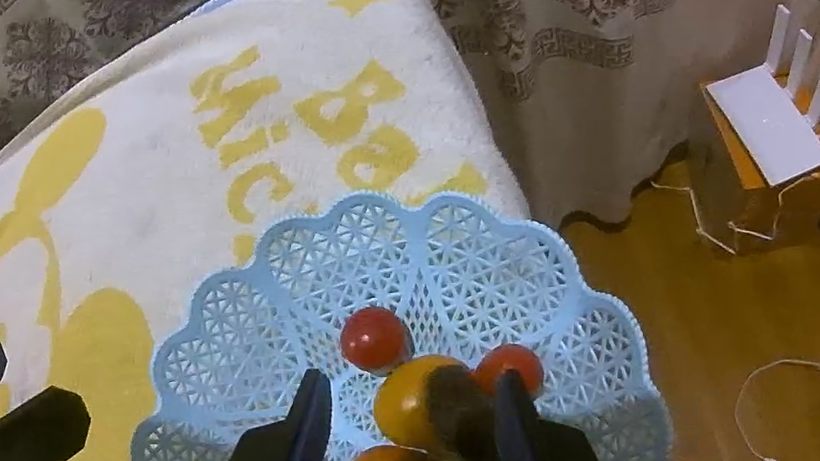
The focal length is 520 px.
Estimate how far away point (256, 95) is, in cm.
34.7
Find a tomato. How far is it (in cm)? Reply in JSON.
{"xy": [373, 340], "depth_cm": 22.1}
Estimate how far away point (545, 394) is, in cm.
19.9
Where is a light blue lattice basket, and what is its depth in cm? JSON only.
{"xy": [472, 279], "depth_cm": 21.8}
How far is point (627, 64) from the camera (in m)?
0.585
